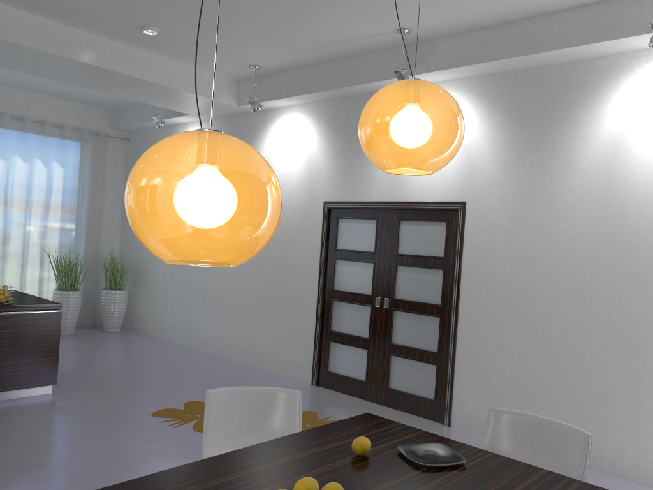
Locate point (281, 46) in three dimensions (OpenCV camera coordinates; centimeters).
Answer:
(-44, -196, 559)

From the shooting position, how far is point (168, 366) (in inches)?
265

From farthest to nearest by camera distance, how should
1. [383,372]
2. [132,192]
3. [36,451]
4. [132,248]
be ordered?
1. [132,248]
2. [383,372]
3. [36,451]
4. [132,192]

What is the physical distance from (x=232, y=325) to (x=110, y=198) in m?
3.52

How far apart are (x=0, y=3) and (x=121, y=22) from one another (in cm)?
101

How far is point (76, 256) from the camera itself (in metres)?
8.34

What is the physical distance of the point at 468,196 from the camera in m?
5.14

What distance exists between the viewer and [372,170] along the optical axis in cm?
589

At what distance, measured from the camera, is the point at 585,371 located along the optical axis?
440 centimetres

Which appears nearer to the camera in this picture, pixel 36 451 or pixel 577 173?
pixel 36 451

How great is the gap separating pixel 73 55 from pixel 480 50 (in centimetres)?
382

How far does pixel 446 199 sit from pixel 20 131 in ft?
20.8

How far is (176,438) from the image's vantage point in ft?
14.4

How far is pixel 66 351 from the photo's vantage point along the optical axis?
23.5 ft

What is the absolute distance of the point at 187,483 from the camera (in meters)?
1.84

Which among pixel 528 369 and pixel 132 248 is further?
pixel 132 248

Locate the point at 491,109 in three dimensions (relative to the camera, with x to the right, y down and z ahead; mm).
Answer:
(1465, -1204, 5025)

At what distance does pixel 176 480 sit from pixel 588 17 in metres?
4.19

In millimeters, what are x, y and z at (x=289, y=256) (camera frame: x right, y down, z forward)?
(-440, 132, 6675)

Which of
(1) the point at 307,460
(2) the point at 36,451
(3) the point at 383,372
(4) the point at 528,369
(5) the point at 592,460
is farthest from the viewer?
(3) the point at 383,372

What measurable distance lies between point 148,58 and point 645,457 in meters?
5.84

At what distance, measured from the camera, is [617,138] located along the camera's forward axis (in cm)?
432
